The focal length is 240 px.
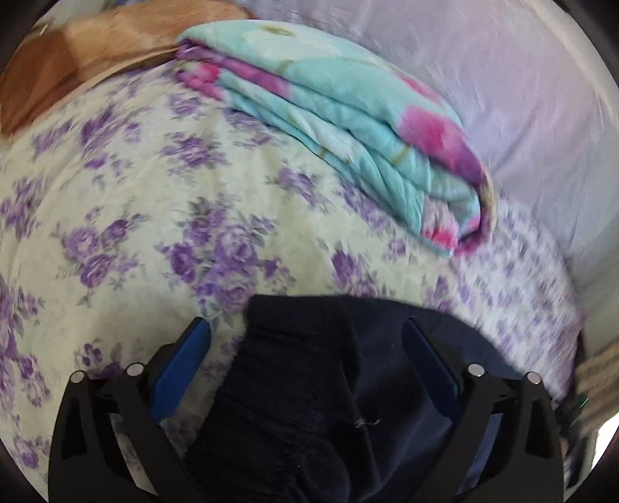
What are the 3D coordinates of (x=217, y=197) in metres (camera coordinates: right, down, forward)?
(-0.056, -0.036, 0.139)

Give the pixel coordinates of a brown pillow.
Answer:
(77, 66)

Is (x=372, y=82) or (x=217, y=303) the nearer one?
(x=217, y=303)

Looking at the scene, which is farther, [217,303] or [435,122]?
[435,122]

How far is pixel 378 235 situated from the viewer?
19.3 centimetres

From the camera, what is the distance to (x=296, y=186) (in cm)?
17.5

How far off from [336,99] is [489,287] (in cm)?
35.4

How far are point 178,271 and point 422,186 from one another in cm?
20.9

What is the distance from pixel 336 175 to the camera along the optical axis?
0.210 m

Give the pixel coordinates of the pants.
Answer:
(321,379)

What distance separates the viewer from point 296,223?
0.156 metres

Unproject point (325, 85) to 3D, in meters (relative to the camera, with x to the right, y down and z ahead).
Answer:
(0.018, -0.159, 0.182)

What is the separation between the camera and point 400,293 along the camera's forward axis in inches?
6.58

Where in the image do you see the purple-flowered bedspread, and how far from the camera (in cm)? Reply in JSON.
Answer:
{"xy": [163, 217], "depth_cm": 11.5}

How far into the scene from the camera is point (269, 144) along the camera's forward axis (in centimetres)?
19.0

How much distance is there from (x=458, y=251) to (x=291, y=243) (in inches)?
7.91

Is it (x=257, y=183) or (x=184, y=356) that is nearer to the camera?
(x=184, y=356)

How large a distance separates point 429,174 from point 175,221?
0.210 meters

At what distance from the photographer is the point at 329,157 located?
0.214m

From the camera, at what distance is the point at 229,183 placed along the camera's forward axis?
0.149 m
